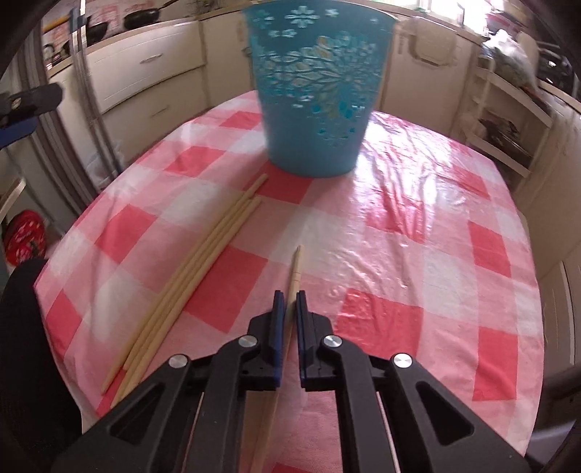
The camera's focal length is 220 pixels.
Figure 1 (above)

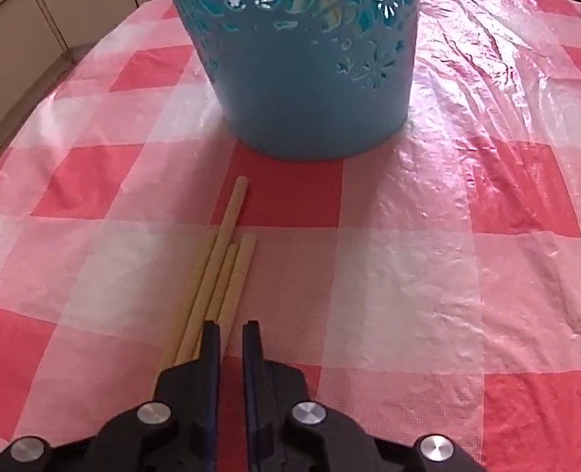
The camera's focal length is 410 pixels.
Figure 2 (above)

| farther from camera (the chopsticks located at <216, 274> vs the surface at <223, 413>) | The chopsticks located at <216, 274>. |
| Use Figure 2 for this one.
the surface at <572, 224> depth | 146 mm. |
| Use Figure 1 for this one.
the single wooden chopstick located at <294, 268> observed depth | 146 mm. |
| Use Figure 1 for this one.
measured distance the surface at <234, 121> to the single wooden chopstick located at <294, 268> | 250 mm. |
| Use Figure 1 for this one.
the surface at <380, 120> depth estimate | 298 mm. |
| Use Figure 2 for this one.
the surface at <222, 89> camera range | 173 mm. |
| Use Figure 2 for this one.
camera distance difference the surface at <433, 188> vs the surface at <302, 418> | 90 mm. |
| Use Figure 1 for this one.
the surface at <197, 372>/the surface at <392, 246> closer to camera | The surface at <197, 372>. |
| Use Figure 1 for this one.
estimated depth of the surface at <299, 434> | 83 mm. |
